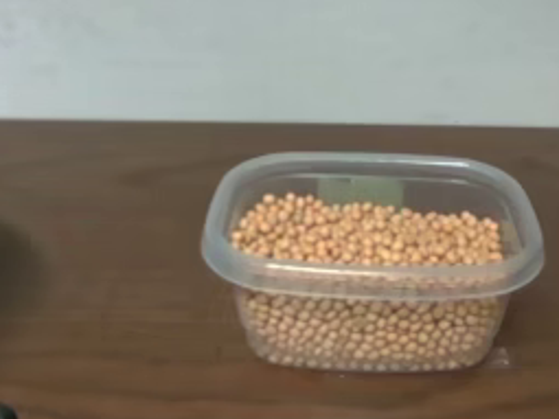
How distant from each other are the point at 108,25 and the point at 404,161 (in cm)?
30.7

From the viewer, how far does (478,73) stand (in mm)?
591

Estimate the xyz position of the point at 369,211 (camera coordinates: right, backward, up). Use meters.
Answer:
(0.050, -0.385, -0.001)

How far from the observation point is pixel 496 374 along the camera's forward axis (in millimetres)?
341

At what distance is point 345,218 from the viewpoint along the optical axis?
0.378m

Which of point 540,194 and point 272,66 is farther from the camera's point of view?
point 272,66

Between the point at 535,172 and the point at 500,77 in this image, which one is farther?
the point at 500,77

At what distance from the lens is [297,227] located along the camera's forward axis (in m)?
0.365

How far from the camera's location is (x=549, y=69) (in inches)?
23.05

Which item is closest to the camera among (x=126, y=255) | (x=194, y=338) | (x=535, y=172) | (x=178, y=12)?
(x=194, y=338)

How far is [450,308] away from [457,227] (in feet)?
0.215

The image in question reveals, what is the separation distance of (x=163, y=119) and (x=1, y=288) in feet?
0.802

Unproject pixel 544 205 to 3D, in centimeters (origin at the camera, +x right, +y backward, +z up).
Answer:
(19.0, -49.0, 0.3)

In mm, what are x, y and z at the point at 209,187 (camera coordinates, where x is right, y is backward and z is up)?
(-48, -523, 15)

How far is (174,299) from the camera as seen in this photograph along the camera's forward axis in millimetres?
408

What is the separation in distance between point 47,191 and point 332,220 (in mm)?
240

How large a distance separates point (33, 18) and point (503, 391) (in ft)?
1.511

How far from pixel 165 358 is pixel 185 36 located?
0.312m

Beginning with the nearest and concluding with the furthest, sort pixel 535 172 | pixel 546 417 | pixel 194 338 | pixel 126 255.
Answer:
1. pixel 546 417
2. pixel 194 338
3. pixel 126 255
4. pixel 535 172

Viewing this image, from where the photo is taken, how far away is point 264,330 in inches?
13.29

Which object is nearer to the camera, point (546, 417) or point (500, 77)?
point (546, 417)

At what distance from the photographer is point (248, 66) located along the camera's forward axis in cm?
60.0

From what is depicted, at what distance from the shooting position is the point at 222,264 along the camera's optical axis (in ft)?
1.029
